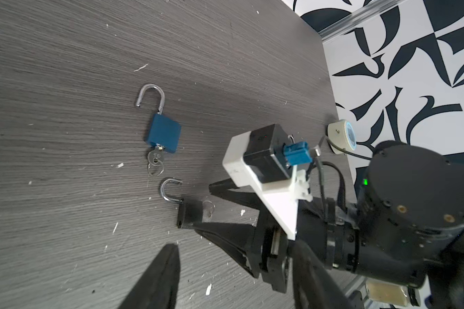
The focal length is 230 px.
Q1. Is moving left what the blue padlock at (164, 135) must do to come in line with the stationary gripper?
[A] No
[B] Yes
A1. A

Q2. is the black padlock at (189, 214) on the left or right of the robot's hand in this shot?
[A] right
[B] left
A2. B

Q3. Is a 2 inches forward movement of the gripper going to overshoot the black padlock at (189, 214) with the fingertips?
[A] No
[B] Yes
A3. A

